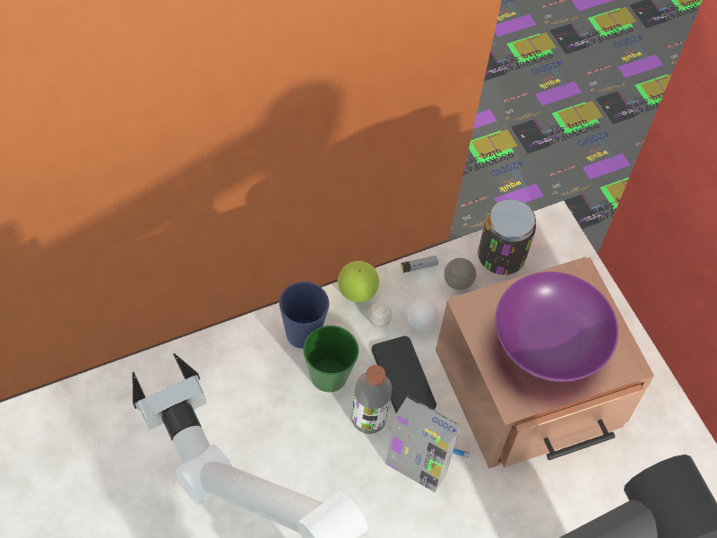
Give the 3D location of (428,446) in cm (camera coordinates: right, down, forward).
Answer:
(10.7, 27.0, 195.3)

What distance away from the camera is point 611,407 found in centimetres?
203.1

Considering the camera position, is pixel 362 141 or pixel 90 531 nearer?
pixel 90 531

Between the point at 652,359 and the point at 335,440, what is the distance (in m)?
0.57

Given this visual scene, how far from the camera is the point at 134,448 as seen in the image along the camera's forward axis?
2.08 metres

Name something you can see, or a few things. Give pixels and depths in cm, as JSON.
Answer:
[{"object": "jar", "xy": [506, 237], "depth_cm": 219.2}, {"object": "bowl", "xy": [557, 326], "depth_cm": 204.4}]

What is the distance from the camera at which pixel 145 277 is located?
2.64 meters

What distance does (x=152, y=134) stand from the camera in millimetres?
2263

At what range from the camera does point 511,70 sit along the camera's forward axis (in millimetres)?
3363

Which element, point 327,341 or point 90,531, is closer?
point 90,531

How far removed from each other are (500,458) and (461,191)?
1.17 metres

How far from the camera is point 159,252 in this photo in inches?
101.70

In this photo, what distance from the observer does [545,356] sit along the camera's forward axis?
6.612 feet

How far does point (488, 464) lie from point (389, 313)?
307 mm

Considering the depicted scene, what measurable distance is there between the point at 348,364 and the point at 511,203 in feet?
1.31

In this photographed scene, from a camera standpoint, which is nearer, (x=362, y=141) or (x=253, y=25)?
(x=253, y=25)

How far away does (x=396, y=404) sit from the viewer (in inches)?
84.35

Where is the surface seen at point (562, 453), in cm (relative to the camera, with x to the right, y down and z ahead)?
(32.1, 29.0, 202.5)
